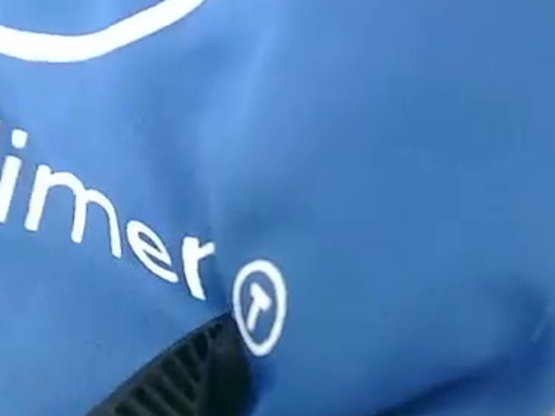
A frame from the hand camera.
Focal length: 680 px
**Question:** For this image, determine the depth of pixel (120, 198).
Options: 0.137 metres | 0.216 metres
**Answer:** 0.137 metres

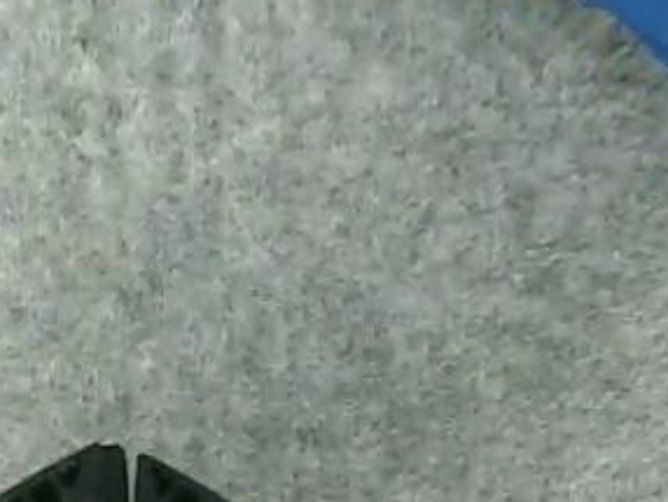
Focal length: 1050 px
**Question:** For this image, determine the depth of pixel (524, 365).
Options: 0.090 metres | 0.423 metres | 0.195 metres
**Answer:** 0.195 metres

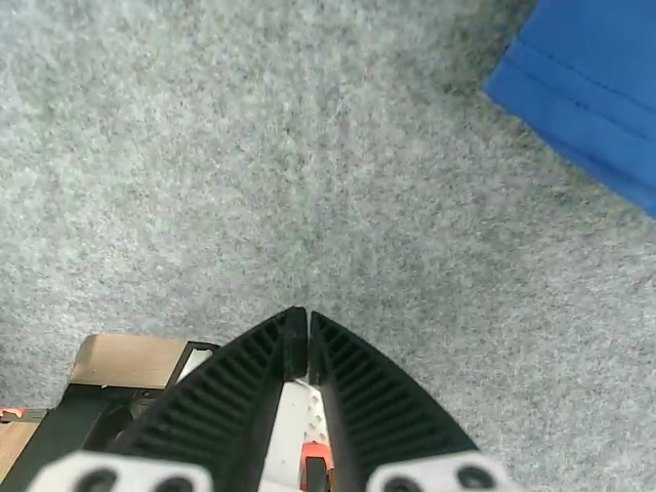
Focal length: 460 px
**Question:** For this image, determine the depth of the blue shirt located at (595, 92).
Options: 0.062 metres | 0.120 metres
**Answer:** 0.120 metres

